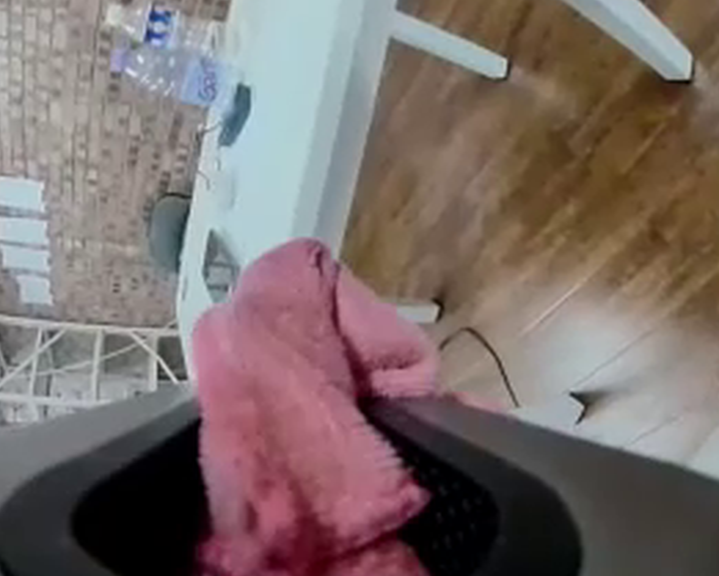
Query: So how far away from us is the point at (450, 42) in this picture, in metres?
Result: 0.934 metres
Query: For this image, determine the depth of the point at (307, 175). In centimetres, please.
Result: 35.7 centimetres
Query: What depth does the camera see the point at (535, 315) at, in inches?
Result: 40.4 inches
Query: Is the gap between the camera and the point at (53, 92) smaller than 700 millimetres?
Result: No
